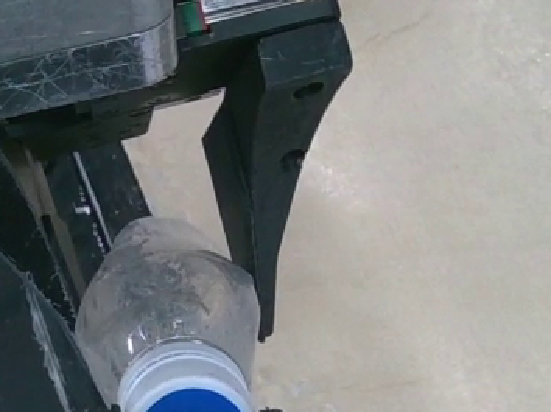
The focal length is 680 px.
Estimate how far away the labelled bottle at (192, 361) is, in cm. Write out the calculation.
Actual size ≈ 4.6 cm
Edge pixels: (87, 359), (253, 363)
Apparent size = √((253 - 87)² + (363 - 359)²) = 166 px
Distance from the camera = focal length × actual size / apparent size = 680 × 4.6 / 166 = 18.8 cm
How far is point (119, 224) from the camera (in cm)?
46.7
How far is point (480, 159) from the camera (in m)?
0.41
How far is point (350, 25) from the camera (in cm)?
44.4
